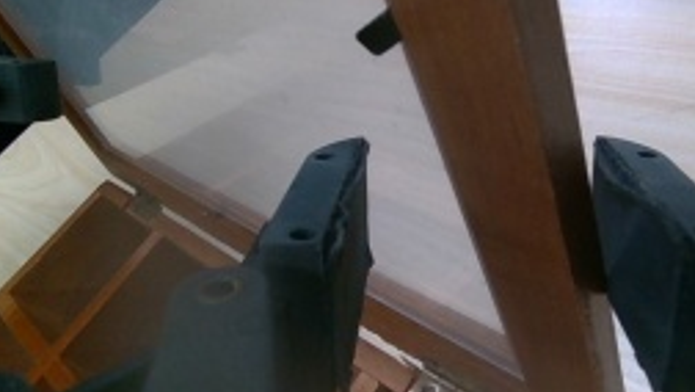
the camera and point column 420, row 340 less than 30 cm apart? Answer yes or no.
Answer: Yes
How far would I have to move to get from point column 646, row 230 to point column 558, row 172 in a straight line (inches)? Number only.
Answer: 0.6
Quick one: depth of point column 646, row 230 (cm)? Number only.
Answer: 7.7
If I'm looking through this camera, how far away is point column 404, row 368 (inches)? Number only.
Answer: 6.7
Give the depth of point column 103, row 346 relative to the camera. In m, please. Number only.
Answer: 0.249
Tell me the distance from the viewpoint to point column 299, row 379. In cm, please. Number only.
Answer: 8.0
